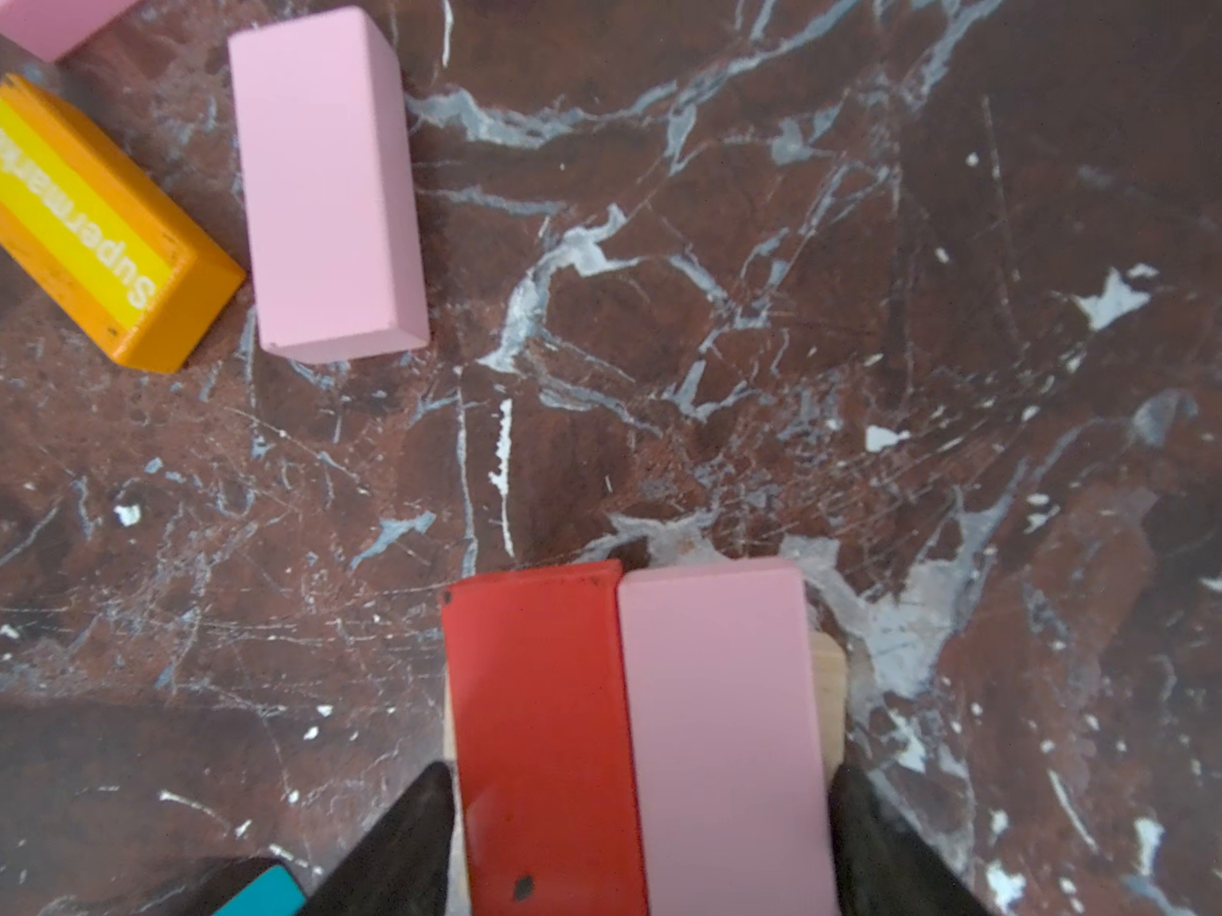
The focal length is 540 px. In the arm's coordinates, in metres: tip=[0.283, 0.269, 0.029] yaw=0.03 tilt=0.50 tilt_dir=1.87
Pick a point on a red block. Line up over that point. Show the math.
Red block: at (534, 638)
Where the gripper would land: (629, 789)
Error right in the picture ≈ -0.013 m
Error up in the picture ≈ 0.026 m
Picture right, in the arm's axes = (cos(yaw), sin(yaw)) = (cos(0.03), sin(0.03)) = (1.000, 0.030)
Picture up, in the arm's axes = (-sin(yaw), cos(yaw)) = (-0.030, 1.000)
Move = error right × picture right + error up × picture up = -0.013 × (1.000, 0.030) + 0.026 × (-0.030, 1.000) = (-0.014, 0.026) m
Goal = tip + move = (0.283, 0.269) + (-0.014, 0.026) = (0.269, 0.295) m
Distance to move = √((-0.014)² + 0.026²) = 0.030 m
Lined up to begin with (within 0.02 m)? 0.030 ≥ 0.02, so no
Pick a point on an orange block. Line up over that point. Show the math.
Orange block: at (61, 196)
Where the gripper would land: (629, 789)
Error right in the picture ≈ -0.119 m
Error up in the picture ≈ 0.107 m
Picture right, in the arm's axes = (cos(yaw), sin(yaw)) = (cos(0.03), sin(0.03)) = (1.000, 0.030)
Picture up, in the arm's axes = (-sin(yaw), cos(yaw)) = (-0.030, 1.000)
Move = error right × picture right + error up × picture up = -0.119 × (1.000, 0.030) + 0.107 × (-0.030, 1.000) = (-0.122, 0.103) m
Goal = tip + move = (0.283, 0.269) + (-0.122, 0.103) = (0.161, 0.372) m
Distance to move = √((-0.122)² + 0.103²) = 0.160 m
Lined up to begin with (within 0.02 m)? 0.160 ≥ 0.02, so no
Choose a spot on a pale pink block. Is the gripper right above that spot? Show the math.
Pale pink block: at (714, 625)
Where the gripper would land: (629, 789)
Error right in the picture ≈ 0.015 m
Error up in the picture ≈ 0.030 m
Picture right, in the arm's axes = (cos(yaw), sin(yaw)) = (cos(0.03), sin(0.03)) = (1.000, 0.030)
Picture up, in the arm's axes = (-sin(yaw), cos(yaw)) = (-0.030, 1.000)
Move = error right × picture right + error up × picture up = 0.015 × (1.000, 0.030) + 0.030 × (-0.030, 1.000) = (0.014, 0.030) m
Goal = tip + move = (0.283, 0.269) + (0.014, 0.030) = (0.297, 0.299) m
Distance to move = √(0.014² + 0.030²) = 0.033 m
Lined up (within 0.02 m)? 0.033 ≥ 0.02, so no
